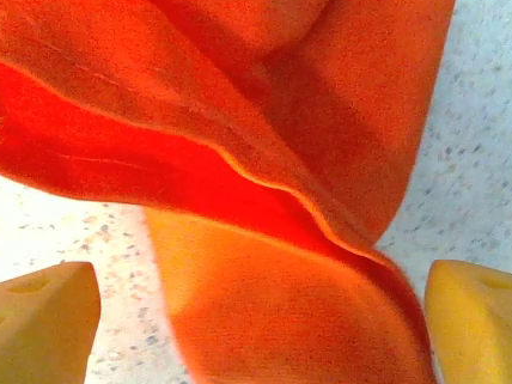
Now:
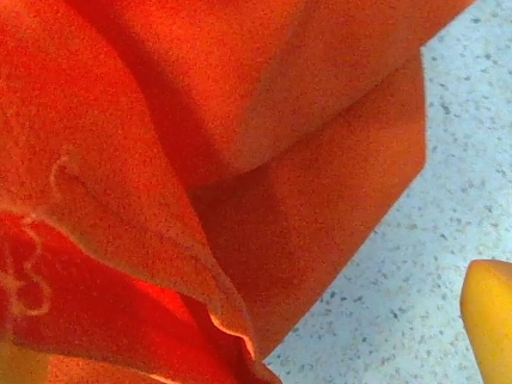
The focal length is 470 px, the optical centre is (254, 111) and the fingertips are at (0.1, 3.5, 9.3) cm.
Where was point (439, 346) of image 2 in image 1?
out of view
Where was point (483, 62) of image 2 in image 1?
out of view
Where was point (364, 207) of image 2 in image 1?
[421, 44]
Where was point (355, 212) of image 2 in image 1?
[413, 50]
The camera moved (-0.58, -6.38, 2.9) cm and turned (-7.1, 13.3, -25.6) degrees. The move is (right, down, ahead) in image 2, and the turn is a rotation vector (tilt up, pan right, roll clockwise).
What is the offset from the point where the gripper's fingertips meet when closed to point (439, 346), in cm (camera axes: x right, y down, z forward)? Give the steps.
Match in image 1: out of view, so can't triangulate
Estimated depth ≈ 24.3 cm
Right of the camera ≈ 9.7 cm
Down from the camera ≈ 12.3 cm
From the fingertips = (right, down, depth) - fingertips = (9.7, 12.3, 24.3) - (0.1, 3.5, 9.3) = (9.6, 8.8, 15.0) cm
Between the fingers? no
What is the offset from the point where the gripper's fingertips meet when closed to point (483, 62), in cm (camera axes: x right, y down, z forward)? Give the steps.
Match in image 1: out of view, so can't triangulate
Estimated depth ≈ 23.6 cm
Right of the camera = (x - centre x) × depth / focal length = (483 - 254) × 23.6 / 470 = 11.5 cm
Down from the camera = (y - centre y) × depth / focal length = (62 - 111) × 23.6 / 470 = -2.5 cm
From the fingertips = (right, down, depth) - fingertips = (11.5, -2.5, 23.6) - (0.1, 3.5, 9.3) = (11.4, -6.0, 14.3) cm
Between the fingers? no
